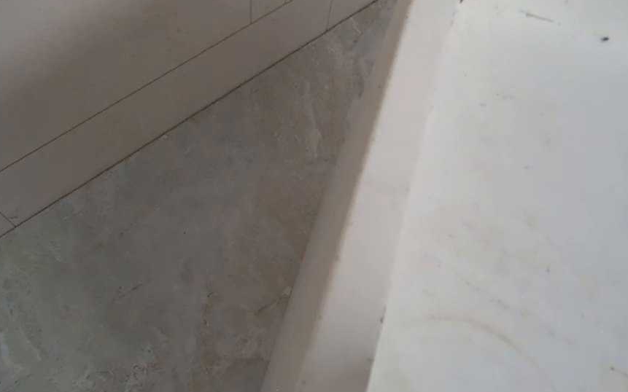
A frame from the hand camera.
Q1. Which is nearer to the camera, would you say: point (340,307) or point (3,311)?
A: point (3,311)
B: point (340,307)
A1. B

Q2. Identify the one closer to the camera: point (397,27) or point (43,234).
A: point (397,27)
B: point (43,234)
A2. A

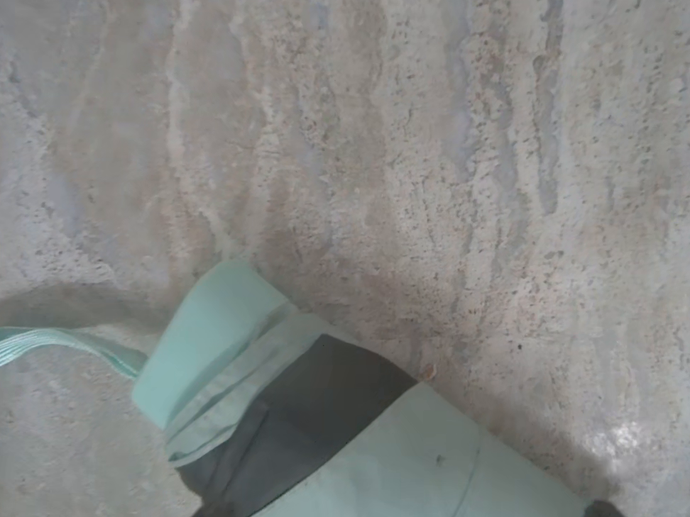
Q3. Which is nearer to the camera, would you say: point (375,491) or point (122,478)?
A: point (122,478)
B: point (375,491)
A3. B

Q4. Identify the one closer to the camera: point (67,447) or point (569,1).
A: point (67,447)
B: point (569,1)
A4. B

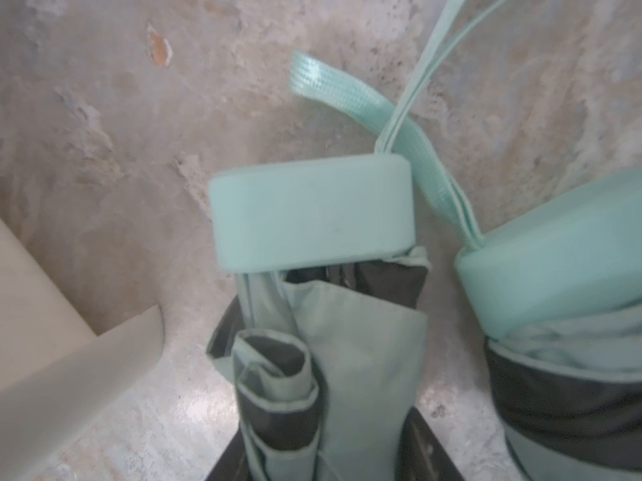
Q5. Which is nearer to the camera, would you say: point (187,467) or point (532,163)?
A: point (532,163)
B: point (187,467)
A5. A

